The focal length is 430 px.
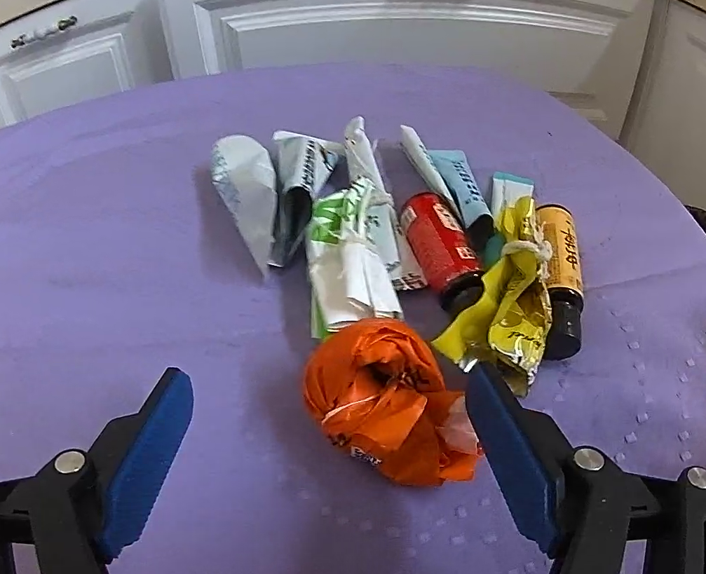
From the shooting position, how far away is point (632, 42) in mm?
534

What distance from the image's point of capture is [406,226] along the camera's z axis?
190 millimetres

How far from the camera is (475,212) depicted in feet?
0.61

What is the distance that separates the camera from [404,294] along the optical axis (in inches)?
7.15

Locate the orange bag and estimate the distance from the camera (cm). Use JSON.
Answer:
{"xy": [385, 400], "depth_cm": 11.8}

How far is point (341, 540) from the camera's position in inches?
4.54

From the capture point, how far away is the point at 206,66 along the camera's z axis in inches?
19.86

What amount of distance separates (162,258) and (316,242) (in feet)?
0.27

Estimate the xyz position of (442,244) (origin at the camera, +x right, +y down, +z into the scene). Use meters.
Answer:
(0.037, -0.017, 0.173)

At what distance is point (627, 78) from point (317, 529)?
32.34 inches

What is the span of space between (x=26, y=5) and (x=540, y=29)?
0.77 metres

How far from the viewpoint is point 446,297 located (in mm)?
165

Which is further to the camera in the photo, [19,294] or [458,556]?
[19,294]

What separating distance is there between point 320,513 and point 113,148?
0.946ft

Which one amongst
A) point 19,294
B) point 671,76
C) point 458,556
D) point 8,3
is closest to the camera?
point 458,556

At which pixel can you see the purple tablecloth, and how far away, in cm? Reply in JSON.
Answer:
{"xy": [6, 295], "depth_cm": 18.0}

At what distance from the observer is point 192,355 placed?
16.1 cm

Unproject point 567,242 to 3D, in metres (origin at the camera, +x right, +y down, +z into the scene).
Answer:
(0.093, -0.018, 0.169)

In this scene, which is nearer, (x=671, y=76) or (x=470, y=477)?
(x=470, y=477)
